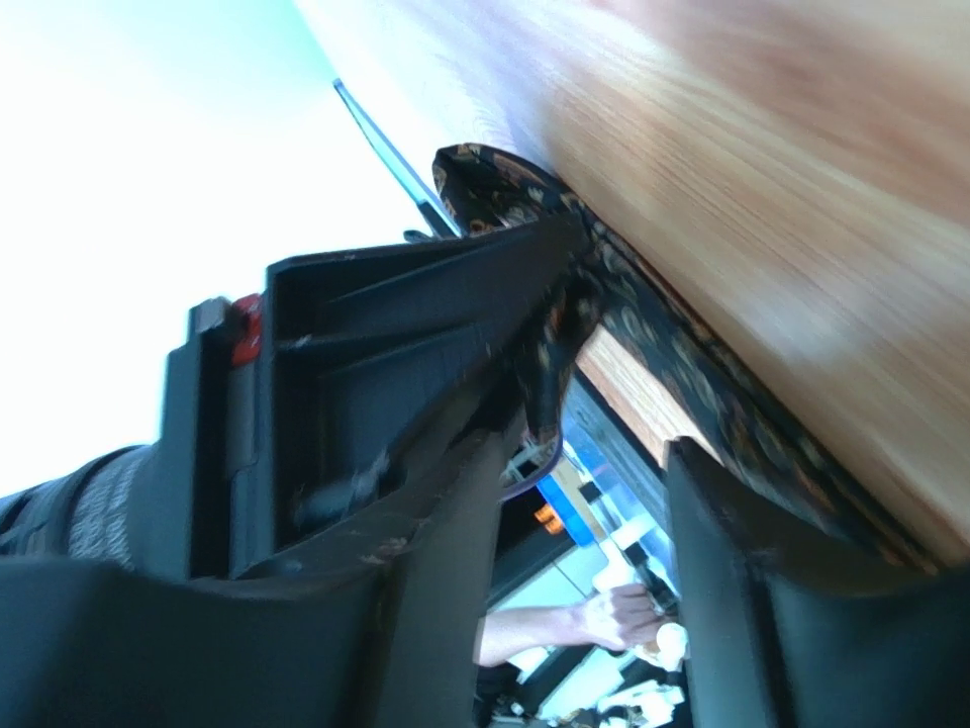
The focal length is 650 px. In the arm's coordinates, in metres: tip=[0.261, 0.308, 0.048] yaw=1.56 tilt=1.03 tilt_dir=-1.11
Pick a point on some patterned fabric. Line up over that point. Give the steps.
Patterned fabric: pixel (498, 193)
Where the gripper would land: (678, 370)
Gap right in the image ≈ -0.070 m
Gap up in the image ≈ -0.011 m, after correcting for the viewing angle (in raw pixels, the point is above the landing spot)
Image right, in the arm's axes = (cos(yaw), sin(yaw)) = (cos(1.56), sin(1.56)) = (0.011, 1.000)
Image up, in the arm's axes = (-sin(yaw), cos(yaw)) = (-1.000, 0.011)
Move = gap right * image right + gap up * image up = -0.070 * (0.011, 1.000) + (-0.011) * (-1.000, 0.011) = (0.010, -0.070) m
Target = tip + move = (0.261, 0.308) + (0.010, -0.070) = (0.271, 0.238) m
Length of the move = sqrt(0.010^2 + (-0.070)^2) = 0.071 m
Lined up to begin with (within 0.02 m)? 0.071 >= 0.02, so no
